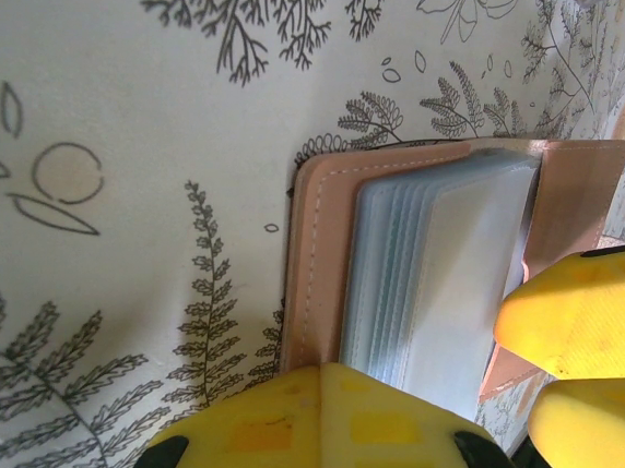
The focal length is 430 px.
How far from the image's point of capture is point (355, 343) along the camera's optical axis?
0.295ft

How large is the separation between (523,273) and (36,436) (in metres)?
0.15

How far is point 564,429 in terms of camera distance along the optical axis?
85 millimetres

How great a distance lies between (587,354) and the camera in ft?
0.40

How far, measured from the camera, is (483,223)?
0.343 ft

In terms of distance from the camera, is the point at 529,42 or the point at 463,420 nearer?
the point at 463,420

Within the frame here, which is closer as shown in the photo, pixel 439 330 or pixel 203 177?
pixel 203 177

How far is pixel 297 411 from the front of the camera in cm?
7.1

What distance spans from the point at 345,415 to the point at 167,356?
0.099ft

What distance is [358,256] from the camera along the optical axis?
8.3 cm

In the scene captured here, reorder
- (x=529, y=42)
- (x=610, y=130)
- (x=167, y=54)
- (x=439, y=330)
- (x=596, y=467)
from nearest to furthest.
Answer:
1. (x=167, y=54)
2. (x=596, y=467)
3. (x=439, y=330)
4. (x=529, y=42)
5. (x=610, y=130)

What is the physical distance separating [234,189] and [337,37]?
31mm

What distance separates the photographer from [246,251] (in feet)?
0.23

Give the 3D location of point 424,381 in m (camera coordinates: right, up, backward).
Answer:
(0.029, -0.038, -0.110)

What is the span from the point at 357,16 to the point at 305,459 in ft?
0.23

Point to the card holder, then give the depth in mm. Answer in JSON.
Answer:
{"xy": [316, 263], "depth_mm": 80}

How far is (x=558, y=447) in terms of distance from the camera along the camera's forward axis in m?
0.09

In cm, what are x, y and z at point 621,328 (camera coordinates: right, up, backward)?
(8.7, -2.7, -11.8)
